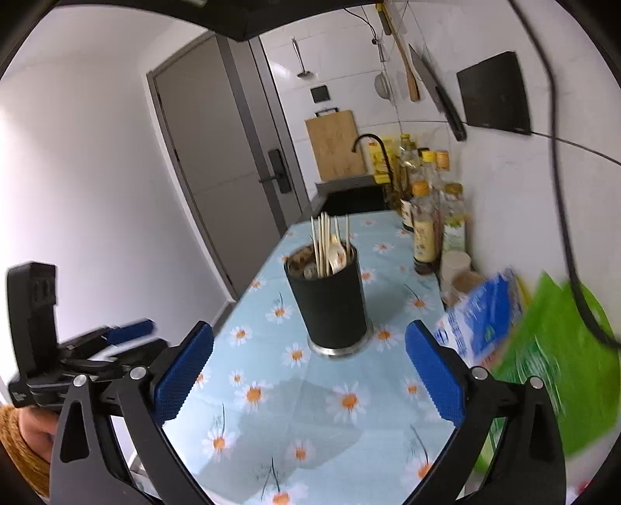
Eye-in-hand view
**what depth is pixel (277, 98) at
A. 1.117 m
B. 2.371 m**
A

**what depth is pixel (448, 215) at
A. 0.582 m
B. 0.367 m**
B

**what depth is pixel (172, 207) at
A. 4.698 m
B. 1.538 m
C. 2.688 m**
B

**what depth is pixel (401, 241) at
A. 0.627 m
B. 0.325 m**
A

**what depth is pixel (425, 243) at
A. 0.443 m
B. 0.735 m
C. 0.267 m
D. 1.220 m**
A

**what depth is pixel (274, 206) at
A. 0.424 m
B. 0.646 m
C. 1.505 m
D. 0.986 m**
C

